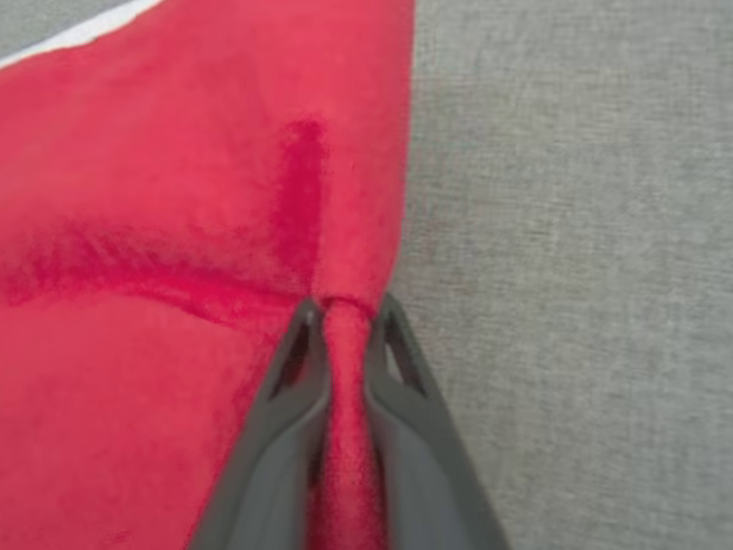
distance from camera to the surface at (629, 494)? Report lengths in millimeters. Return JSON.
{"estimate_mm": 123}

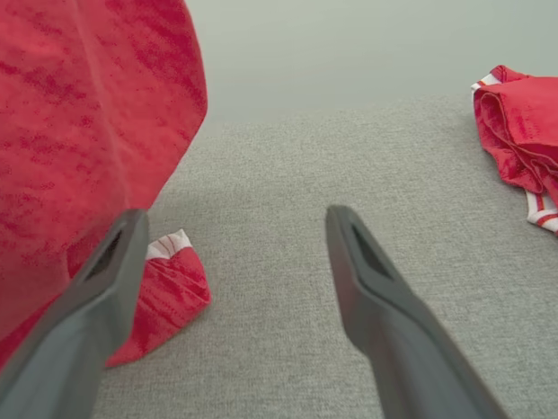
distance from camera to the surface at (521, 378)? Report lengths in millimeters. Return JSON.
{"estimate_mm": 199}

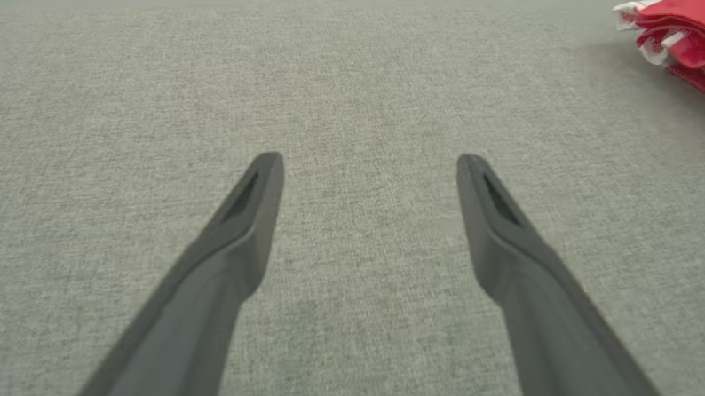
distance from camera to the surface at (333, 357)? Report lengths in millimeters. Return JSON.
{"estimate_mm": 139}

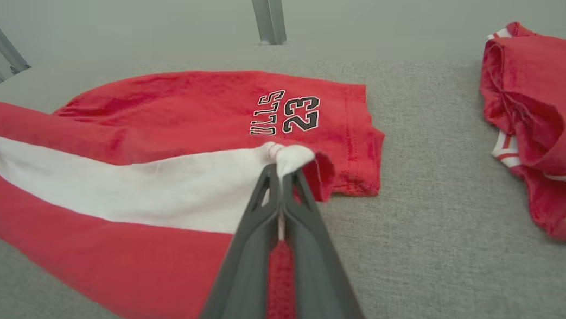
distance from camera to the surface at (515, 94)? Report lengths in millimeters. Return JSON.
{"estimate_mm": 198}

